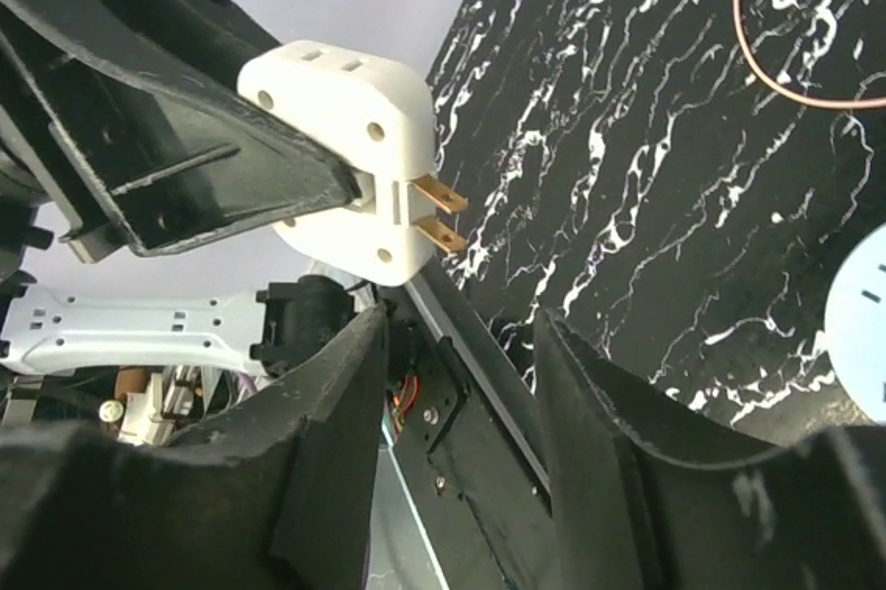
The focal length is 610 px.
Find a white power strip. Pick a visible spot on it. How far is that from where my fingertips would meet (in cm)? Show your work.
Where the fingertips would meet: pixel (460, 319), depth ~ 14.9 cm
White power strip: pixel (365, 106), depth ~ 14.7 cm
Forward = object depth - fingertip depth = 14.7 - 14.9 = -0.2 cm
Right of the fingertips ~ -2.3 cm
Down from the fingertips ~ -5.1 cm
Straight-line distance = sqrt(forward**2 + right**2 + down**2) = sqrt((-0.2)**2 + (-2.3)**2 + (-5.1)**2) = 5.6 cm
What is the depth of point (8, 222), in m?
0.271
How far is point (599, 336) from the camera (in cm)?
41.2
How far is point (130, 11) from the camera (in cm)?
19.3
